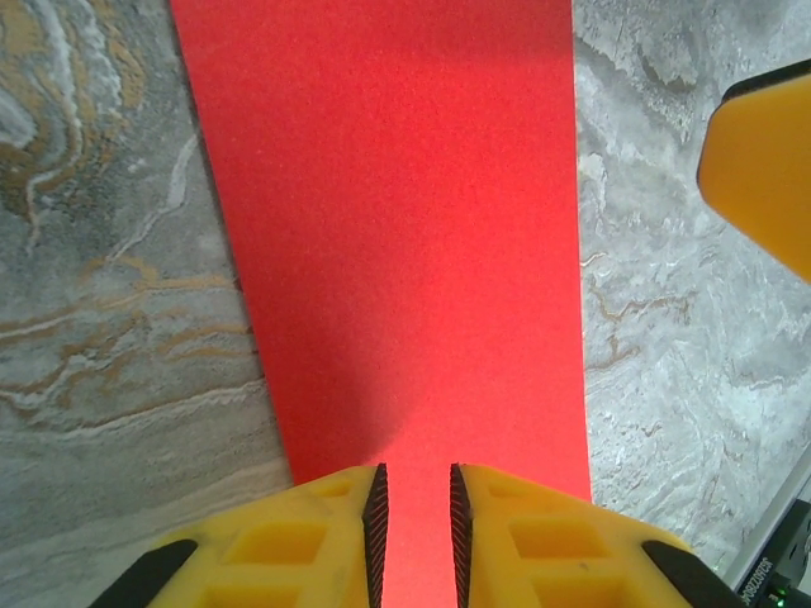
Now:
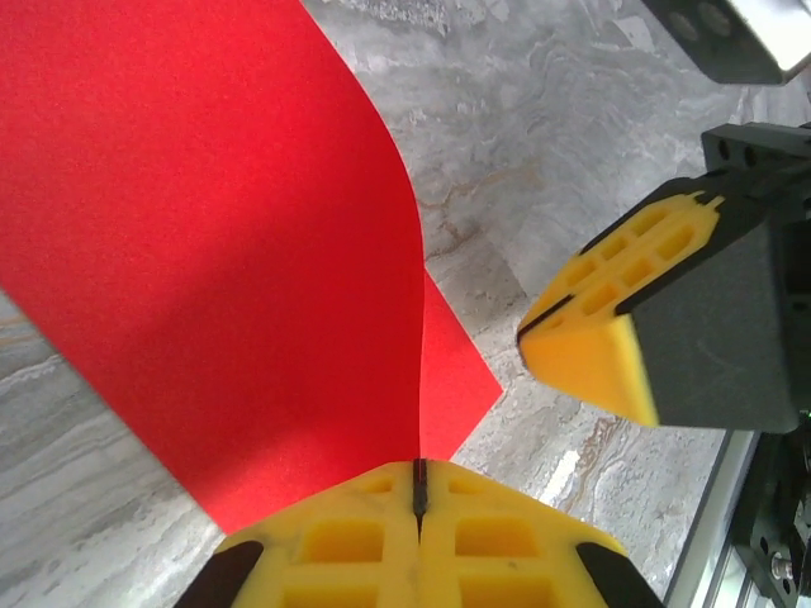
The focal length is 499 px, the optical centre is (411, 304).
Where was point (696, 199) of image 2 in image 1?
moved
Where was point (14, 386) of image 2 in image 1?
[200, 408]
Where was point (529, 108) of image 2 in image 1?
[708, 241]
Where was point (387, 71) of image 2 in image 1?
[631, 163]
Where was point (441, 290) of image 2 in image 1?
[583, 405]
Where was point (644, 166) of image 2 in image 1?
[757, 327]
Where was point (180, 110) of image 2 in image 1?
[466, 138]
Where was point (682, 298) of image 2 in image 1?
out of view
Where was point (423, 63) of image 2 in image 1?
[658, 166]
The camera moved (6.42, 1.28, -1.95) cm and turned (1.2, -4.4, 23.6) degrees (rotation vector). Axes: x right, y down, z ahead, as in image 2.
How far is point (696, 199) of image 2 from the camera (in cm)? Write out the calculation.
Match in image 1: it moved, so can't triangulate
Depth ≈ 13.4 cm
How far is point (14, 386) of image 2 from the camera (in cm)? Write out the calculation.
Match in image 1: (200, 408)
Lens distortion: small
Corrected for the turn = (200, 408) rotated by (-1.2, 4.4, -23.6) degrees = (301, 483)
Parallax in x = 301 - 14 = 287 px
Pixels from centre = 301 - 411 = -110 px
Depth = (focal length × move right - pixels from centre × move ahead) / parallax = (499 × 6.42 - (-110) × (-1.95)) / 287 = (3203.58 - 214.5) / 287 = 2989.08 / 287 = 10.4 cm
